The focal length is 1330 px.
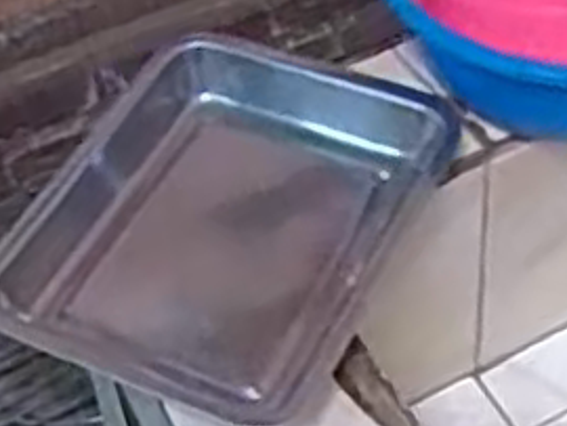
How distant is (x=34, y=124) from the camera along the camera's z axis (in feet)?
5.21

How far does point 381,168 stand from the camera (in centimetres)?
95.9

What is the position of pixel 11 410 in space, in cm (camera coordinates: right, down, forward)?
(-27.6, 20.0, 136.5)

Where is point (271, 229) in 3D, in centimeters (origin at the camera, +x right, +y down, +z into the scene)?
(-0.9, 1.3, 101.2)

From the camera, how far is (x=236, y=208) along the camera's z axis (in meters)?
1.03

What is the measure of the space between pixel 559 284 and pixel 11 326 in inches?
19.63

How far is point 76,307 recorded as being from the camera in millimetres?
908

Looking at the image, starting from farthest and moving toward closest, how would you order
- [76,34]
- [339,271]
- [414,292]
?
[76,34], [414,292], [339,271]

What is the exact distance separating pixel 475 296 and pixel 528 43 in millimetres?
281

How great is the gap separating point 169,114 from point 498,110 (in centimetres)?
25.9

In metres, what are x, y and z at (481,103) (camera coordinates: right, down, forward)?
(0.144, -0.079, 0.959)

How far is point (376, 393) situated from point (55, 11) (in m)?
0.87

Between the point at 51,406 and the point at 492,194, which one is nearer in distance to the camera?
the point at 492,194

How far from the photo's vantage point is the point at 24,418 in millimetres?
1356

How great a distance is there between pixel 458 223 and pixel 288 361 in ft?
0.71

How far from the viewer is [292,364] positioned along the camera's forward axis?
849 mm

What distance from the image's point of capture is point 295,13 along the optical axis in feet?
5.39

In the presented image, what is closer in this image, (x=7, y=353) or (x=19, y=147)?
(x=7, y=353)

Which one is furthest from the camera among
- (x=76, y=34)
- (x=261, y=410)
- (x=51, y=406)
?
(x=76, y=34)

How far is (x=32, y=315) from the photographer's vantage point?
0.87 meters

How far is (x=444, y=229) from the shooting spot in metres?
1.00

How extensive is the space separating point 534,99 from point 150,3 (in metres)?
0.78
